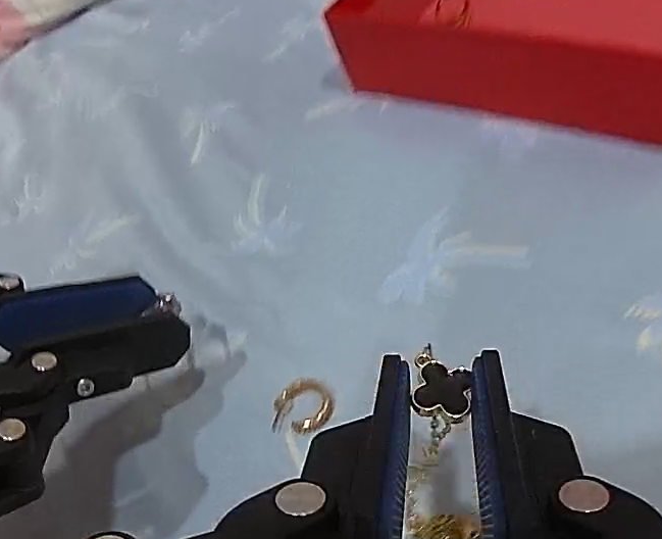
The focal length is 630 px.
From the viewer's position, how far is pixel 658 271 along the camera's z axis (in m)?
0.188

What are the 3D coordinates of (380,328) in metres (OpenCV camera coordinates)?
(0.016, 0.020, 0.210)

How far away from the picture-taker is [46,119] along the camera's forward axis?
0.406m

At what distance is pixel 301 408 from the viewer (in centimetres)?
19.8

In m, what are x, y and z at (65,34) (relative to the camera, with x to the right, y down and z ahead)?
(-0.259, -0.212, 0.532)

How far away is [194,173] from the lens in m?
0.303

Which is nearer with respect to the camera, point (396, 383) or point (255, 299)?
point (396, 383)

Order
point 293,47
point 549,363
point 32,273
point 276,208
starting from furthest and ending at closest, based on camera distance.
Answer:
point 293,47, point 32,273, point 276,208, point 549,363

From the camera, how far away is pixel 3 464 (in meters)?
0.119

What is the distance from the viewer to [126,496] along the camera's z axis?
7.65 inches

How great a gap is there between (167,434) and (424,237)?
0.116 meters

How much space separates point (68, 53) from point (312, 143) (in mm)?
317

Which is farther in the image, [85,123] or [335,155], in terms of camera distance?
[85,123]

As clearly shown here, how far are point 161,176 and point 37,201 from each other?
3.51 inches

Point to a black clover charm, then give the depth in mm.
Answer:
[442, 390], 127 mm

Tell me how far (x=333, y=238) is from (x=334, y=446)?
0.152m

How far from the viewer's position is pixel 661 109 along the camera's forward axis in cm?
20.6

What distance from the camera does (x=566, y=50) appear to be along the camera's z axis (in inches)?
8.35
